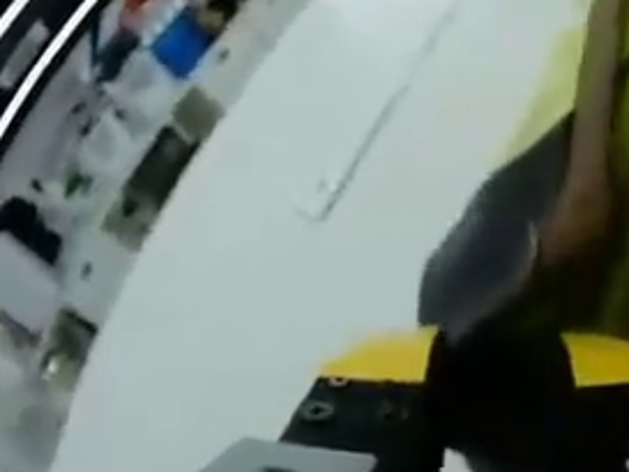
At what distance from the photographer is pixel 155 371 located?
550mm

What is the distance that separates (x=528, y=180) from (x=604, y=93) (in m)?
0.028

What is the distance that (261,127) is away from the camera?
0.691 m

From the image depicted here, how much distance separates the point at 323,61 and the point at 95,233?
176.9cm

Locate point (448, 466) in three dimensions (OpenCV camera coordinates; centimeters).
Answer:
(4.9, 10.4, 19.6)

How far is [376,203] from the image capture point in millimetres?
346

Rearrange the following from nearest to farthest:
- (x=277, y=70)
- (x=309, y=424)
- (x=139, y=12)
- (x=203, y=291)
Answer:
1. (x=309, y=424)
2. (x=203, y=291)
3. (x=277, y=70)
4. (x=139, y=12)

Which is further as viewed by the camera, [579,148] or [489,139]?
[489,139]

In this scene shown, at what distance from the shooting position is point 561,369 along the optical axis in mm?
93

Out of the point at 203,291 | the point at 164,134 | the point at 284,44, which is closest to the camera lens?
the point at 203,291

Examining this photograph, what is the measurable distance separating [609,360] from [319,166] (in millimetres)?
387

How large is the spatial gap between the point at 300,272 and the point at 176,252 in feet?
1.242

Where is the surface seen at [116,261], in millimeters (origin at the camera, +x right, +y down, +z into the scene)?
(-913, 154, 2100)

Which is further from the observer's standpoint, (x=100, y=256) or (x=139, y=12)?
(x=139, y=12)

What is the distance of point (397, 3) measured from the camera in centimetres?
55.0

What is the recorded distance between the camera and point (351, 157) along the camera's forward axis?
0.413m

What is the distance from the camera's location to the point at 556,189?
10.1 cm

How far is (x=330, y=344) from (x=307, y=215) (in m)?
0.144

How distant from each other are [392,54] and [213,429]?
15.46 inches

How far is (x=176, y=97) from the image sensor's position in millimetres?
2186

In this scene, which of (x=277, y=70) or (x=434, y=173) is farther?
(x=277, y=70)

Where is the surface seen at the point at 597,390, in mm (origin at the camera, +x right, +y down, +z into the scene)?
(49, 32, 78)

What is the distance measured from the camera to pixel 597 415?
0.234 ft
